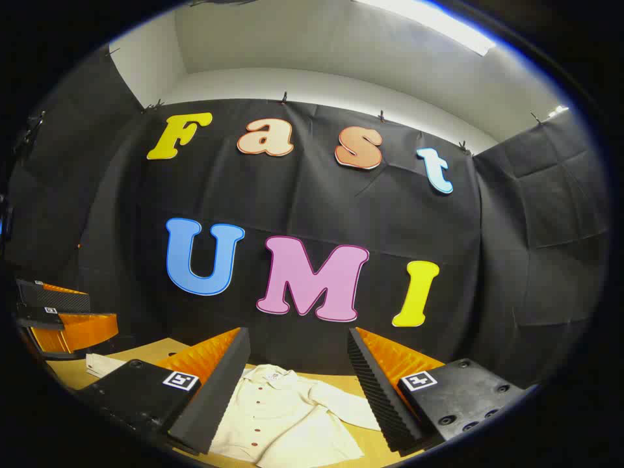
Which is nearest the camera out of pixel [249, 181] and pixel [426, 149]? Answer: Pixel [249, 181].
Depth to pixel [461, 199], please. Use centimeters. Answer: 82.0 centimetres.
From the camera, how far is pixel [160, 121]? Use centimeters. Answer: 75.4 centimetres.
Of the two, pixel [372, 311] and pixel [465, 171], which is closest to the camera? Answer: Pixel [372, 311].
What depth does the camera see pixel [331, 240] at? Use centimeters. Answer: 72.9 centimetres.
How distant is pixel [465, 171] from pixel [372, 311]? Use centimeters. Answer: 98.3 centimetres.
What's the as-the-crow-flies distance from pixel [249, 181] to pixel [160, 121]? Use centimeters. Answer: 74.4 centimetres.
